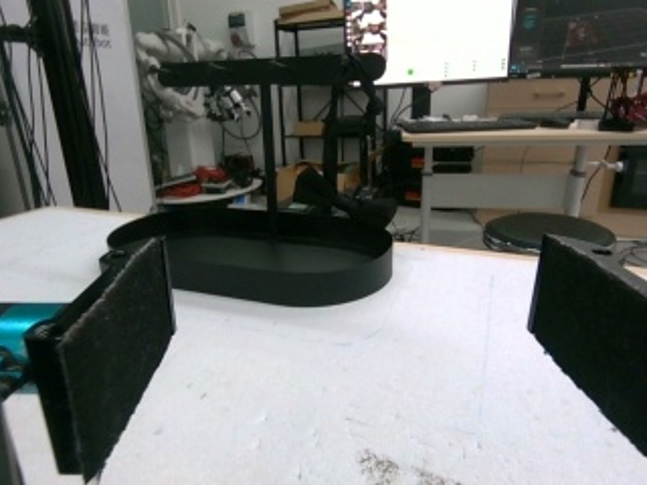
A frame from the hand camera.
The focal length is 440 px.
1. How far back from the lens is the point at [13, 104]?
About 115.9 centimeters from the camera.
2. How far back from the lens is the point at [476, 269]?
About 41.3 centimeters from the camera.
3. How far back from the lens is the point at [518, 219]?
About 129.3 centimeters from the camera.
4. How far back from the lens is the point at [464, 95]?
About 293.0 centimeters from the camera.
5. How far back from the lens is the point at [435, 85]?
About 171.2 centimeters from the camera.
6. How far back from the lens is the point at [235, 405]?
About 24.4 centimeters from the camera.
